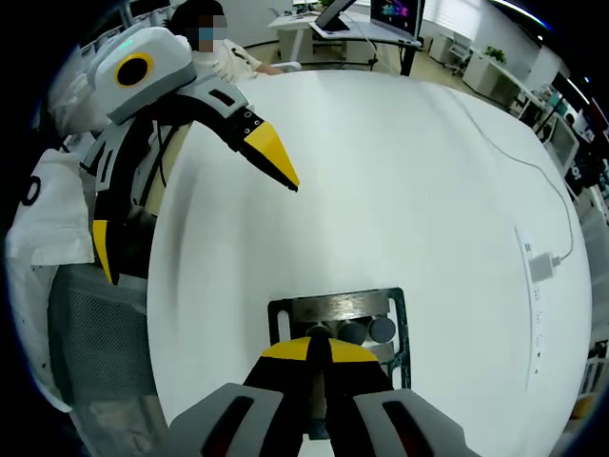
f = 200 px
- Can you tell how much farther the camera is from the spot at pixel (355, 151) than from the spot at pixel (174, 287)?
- 5.4 cm
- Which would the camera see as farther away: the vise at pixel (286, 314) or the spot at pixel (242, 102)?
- the vise at pixel (286, 314)
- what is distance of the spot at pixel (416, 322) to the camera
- 17.9 cm
